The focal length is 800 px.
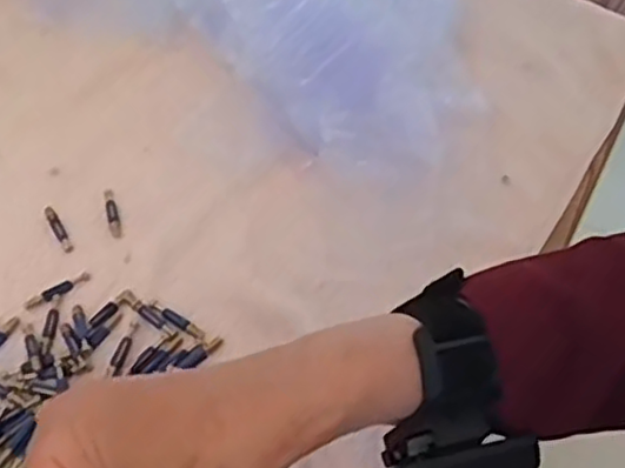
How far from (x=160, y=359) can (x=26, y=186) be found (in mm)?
170

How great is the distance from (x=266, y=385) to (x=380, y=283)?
0.213 m

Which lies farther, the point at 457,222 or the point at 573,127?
the point at 573,127

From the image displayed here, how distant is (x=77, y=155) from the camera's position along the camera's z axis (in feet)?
1.835

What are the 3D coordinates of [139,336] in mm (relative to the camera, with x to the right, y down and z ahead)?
(-97, 58, 460)

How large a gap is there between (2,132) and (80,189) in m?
0.086

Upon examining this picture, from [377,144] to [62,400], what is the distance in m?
0.297

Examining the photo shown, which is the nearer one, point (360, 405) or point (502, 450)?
point (360, 405)

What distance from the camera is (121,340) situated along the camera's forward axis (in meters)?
0.458

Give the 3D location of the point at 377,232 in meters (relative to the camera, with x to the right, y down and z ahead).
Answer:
(0.041, -0.001, 0.502)

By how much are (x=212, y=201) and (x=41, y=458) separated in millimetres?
271

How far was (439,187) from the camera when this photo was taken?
20.54 inches

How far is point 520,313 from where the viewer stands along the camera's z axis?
309mm

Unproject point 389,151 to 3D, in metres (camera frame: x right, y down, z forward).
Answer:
(0.050, -0.054, 0.525)

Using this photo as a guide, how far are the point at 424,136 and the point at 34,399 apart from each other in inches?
11.29

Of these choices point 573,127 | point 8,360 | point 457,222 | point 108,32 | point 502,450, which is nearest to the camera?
point 502,450

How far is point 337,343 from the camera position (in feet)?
0.961

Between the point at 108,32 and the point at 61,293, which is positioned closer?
the point at 61,293

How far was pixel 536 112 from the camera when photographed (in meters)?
0.571

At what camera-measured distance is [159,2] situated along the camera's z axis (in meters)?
0.636

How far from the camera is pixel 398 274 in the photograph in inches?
19.14

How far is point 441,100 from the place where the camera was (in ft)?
1.814

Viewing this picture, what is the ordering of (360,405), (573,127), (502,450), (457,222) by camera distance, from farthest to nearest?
(573,127)
(457,222)
(502,450)
(360,405)
